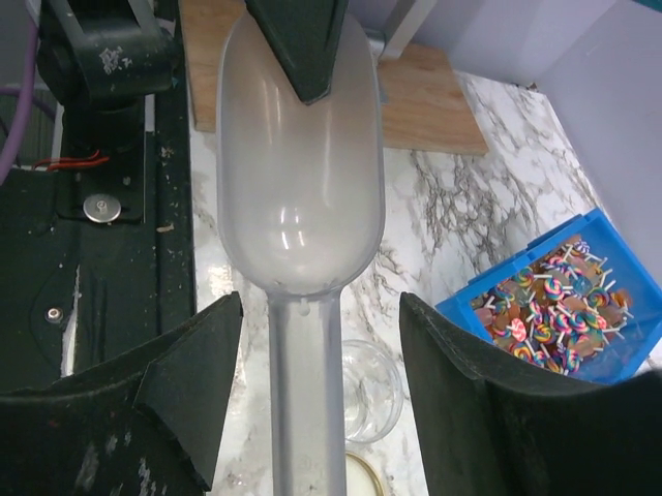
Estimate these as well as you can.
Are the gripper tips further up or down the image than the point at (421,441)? Up
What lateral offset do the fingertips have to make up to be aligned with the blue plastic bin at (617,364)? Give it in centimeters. Right: 29.0 cm
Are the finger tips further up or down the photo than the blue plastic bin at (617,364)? Up
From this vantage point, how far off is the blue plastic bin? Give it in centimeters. Approx. 40.3 cm
